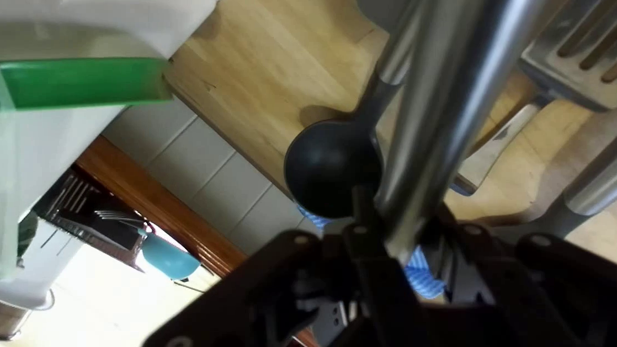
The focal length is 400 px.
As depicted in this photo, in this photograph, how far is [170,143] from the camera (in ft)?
2.011

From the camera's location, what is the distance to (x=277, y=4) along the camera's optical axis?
27.6 centimetres

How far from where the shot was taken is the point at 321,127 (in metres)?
0.323

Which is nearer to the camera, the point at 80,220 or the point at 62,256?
the point at 80,220

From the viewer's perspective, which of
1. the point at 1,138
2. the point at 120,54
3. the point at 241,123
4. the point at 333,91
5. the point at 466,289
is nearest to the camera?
the point at 466,289

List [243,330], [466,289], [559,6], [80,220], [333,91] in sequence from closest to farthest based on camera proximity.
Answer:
[243,330]
[466,289]
[559,6]
[333,91]
[80,220]

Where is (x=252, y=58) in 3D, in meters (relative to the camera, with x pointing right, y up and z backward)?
(-0.049, 0.101, -0.356)

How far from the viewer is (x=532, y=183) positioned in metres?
0.247

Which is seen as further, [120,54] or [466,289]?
[120,54]

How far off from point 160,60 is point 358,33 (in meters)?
0.126

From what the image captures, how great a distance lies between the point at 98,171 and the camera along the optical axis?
0.433 meters

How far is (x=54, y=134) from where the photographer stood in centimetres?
22.2

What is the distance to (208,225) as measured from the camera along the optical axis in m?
0.470

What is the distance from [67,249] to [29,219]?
256 mm

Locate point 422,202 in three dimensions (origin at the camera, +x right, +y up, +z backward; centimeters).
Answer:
(3.5, -0.9, -12.5)

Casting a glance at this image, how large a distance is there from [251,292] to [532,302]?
63 millimetres

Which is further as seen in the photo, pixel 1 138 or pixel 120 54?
pixel 120 54

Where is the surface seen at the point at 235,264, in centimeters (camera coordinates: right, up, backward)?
(-8.4, -10.6, -47.3)

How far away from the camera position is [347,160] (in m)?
0.341

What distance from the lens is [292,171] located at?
343mm

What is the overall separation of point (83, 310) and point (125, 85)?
0.560m

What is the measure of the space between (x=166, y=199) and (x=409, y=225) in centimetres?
36.9

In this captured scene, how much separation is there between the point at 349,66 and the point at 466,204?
142 millimetres
